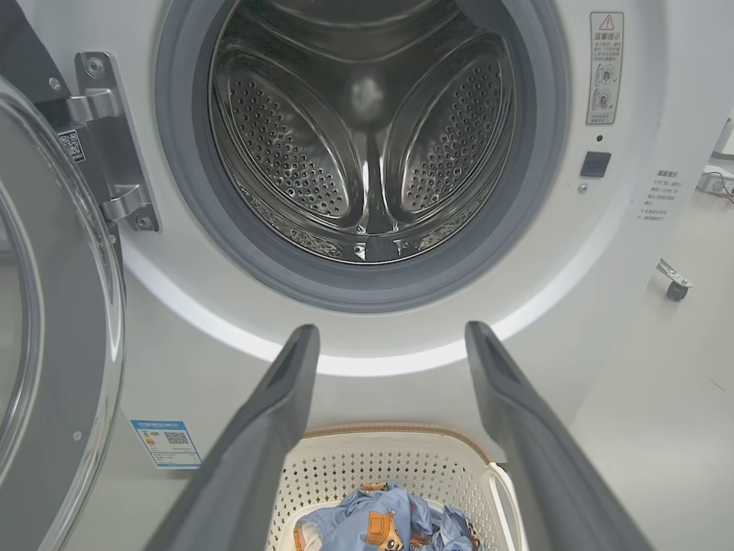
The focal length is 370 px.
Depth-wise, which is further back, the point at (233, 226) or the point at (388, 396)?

point at (388, 396)

